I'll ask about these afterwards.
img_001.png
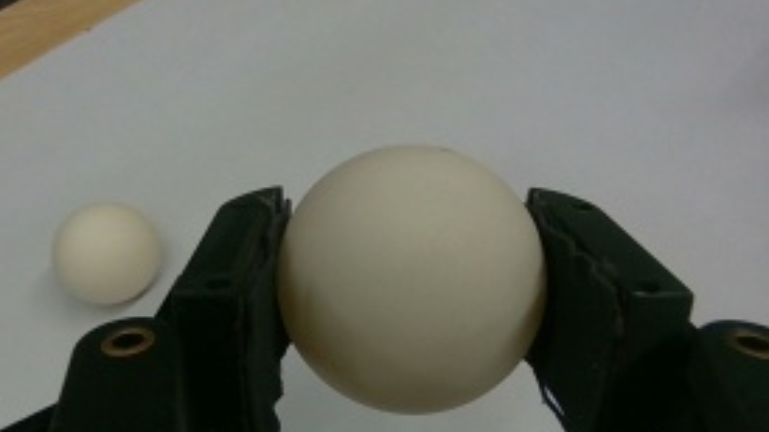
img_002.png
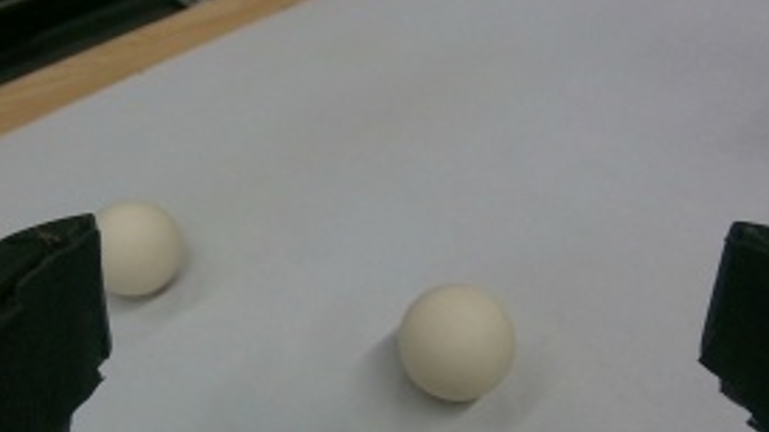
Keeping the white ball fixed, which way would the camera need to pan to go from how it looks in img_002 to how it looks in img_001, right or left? right
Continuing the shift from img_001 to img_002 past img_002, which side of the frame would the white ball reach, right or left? right
